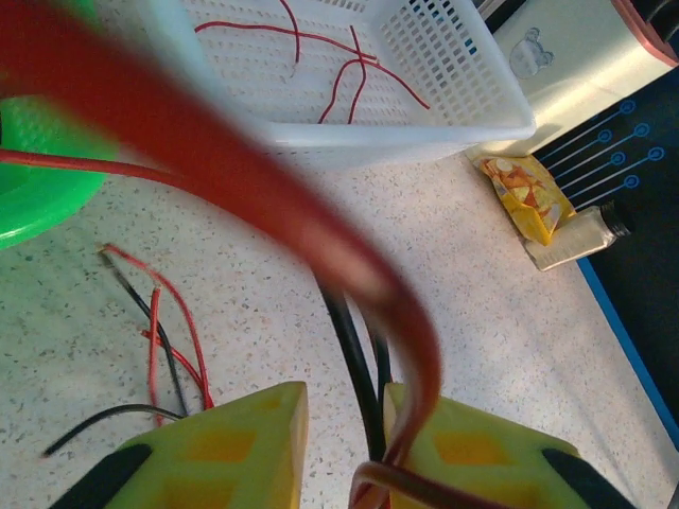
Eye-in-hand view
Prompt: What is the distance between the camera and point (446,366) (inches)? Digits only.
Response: 13.9

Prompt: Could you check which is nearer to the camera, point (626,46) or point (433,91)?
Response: point (626,46)

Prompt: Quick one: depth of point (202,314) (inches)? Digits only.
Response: 10.1

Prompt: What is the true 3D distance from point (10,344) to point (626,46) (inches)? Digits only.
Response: 20.0

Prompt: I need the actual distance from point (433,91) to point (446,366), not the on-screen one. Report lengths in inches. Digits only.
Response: 11.6

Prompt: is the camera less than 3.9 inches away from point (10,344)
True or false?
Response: false

